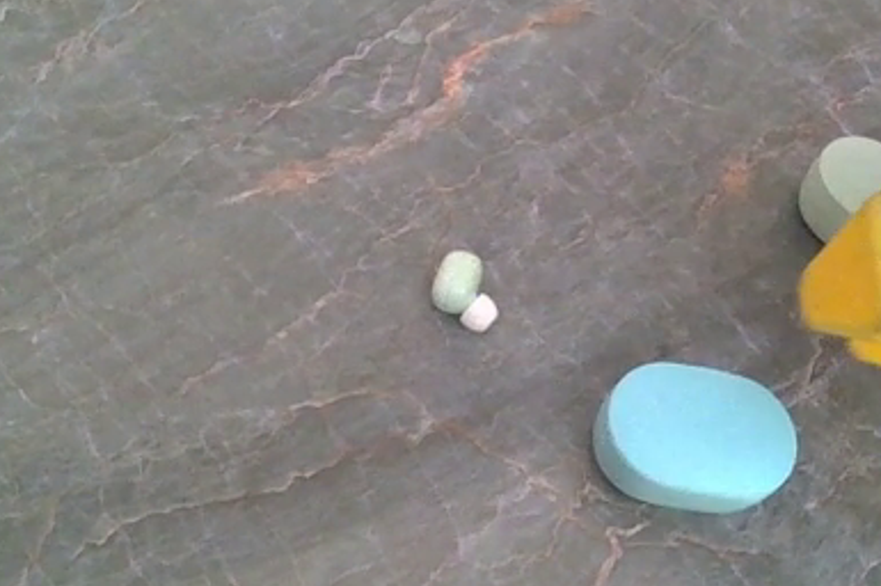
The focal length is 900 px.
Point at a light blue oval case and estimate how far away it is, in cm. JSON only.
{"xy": [687, 438], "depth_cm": 26.3}
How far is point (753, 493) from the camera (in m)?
0.26
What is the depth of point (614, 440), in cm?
25.9
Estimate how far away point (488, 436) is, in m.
0.28
